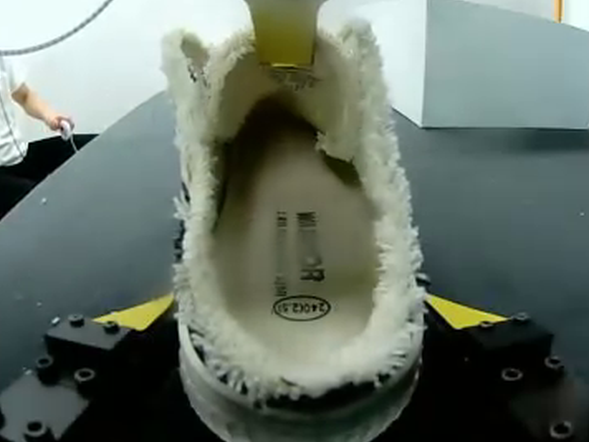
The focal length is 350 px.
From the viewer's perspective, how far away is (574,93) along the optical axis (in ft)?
1.06

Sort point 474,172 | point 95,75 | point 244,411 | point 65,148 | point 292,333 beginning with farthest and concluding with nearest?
point 95,75
point 65,148
point 474,172
point 292,333
point 244,411

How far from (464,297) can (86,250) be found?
19.2 cm

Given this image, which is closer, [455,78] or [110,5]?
[455,78]

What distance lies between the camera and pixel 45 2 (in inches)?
39.70

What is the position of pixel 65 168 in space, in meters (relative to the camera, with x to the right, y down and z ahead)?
(-0.224, -0.045, 0.285)

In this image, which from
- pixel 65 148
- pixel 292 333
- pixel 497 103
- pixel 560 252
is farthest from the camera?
pixel 65 148

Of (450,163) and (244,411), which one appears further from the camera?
(450,163)

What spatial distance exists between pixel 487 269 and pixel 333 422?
0.382 ft

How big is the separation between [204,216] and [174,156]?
0.22 meters

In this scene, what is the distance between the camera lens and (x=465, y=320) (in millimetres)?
88

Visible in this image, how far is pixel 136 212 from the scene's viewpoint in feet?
0.68

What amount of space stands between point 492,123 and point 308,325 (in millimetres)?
360

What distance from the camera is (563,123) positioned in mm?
346

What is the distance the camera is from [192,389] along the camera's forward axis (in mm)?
83

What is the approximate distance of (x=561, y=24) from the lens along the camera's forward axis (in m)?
0.27

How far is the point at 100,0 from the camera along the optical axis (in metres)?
1.06

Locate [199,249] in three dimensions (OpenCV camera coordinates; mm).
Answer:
(-26, 8, 93)

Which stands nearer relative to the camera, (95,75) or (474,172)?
(474,172)

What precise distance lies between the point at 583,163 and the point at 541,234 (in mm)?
177

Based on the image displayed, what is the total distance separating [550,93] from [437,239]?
0.33m

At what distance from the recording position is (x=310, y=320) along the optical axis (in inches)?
3.92

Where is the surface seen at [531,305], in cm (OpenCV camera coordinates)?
(10.3, 4.0, 12.4)
